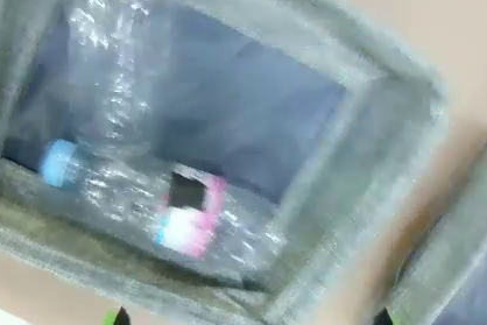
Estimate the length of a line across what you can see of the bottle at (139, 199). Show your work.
Actual size ≈ 17.3 cm
Opposite edges: (40, 168), (279, 243)
Size in pixels = √((279 - 40)² + (243 - 168)²) = 250 px
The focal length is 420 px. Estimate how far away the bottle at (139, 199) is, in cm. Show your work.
Distance = focal length · actual size / size in pixels = 420 · 17.3 / 250 = 29.1 cm
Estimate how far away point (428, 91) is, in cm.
22.3
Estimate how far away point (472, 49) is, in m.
0.280
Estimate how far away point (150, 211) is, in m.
0.268
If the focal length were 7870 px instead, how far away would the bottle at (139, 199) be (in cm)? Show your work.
Distance = focal length · actual size / size in pixels = 7870 · 17.3 / 250 = 544.6 cm
